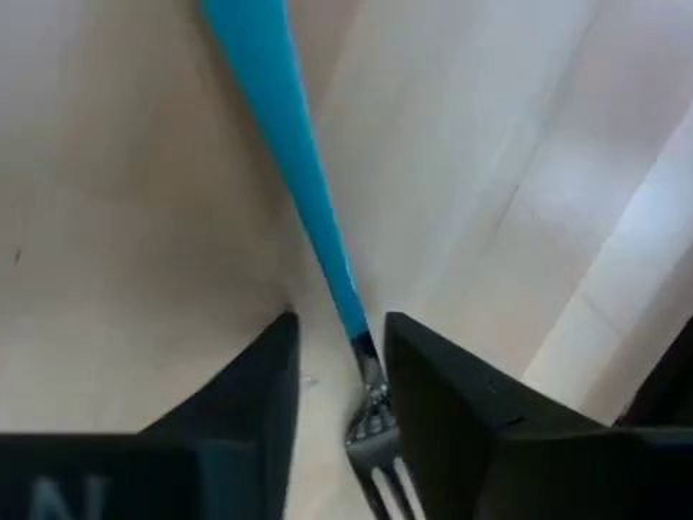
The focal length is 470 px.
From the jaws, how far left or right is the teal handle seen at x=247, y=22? left: 0.020 metres
